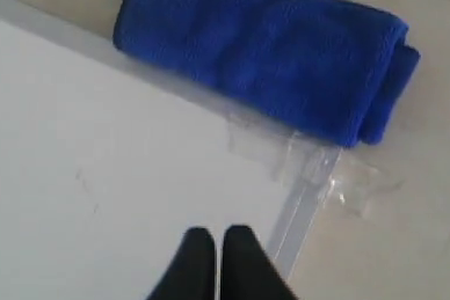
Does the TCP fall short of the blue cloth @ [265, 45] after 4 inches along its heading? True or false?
true
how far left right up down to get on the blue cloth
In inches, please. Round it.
1 to the right, then 0 up
